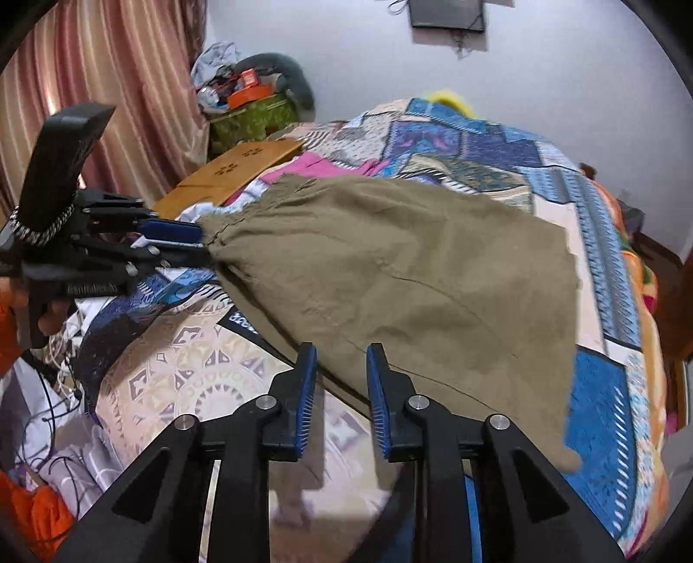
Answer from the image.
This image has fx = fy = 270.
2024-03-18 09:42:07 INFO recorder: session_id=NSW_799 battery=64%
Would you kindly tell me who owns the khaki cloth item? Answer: Sorry, the photo can't show that.
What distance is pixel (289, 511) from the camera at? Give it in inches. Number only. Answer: 3.5
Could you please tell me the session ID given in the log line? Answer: The session ID is NSW_799.
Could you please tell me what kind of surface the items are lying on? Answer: They are lying on a bed with a patterned, patchwork-style cover.
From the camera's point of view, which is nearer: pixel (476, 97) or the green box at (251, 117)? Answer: pixel (476, 97)
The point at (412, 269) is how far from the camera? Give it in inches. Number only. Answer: 7.4
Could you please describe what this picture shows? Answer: Two dark grippers, one with blue fingertips in the foreground and another at the left, are near a khaki cloth item on a bed with a patterned cover, with striped curtains and a pale wall behind.
